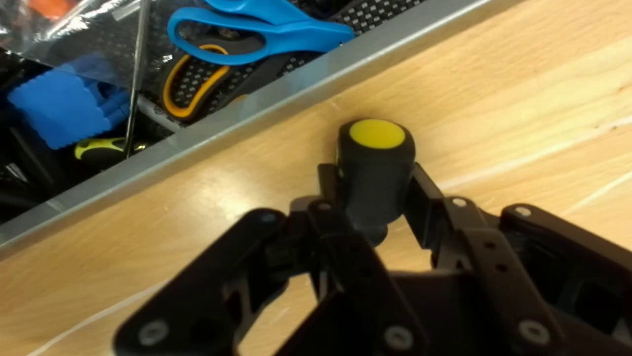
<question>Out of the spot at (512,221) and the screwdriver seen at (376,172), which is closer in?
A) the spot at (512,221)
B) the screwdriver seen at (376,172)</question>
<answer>A</answer>
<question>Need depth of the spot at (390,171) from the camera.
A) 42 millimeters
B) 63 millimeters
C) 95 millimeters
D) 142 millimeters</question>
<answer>D</answer>
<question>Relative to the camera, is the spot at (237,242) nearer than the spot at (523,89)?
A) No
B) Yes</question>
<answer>B</answer>
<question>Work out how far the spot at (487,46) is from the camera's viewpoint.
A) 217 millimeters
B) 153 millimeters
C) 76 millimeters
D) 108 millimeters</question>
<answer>B</answer>
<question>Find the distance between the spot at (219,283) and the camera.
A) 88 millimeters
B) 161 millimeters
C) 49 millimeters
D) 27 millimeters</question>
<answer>A</answer>
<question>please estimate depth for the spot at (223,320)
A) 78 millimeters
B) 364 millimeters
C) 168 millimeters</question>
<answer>A</answer>
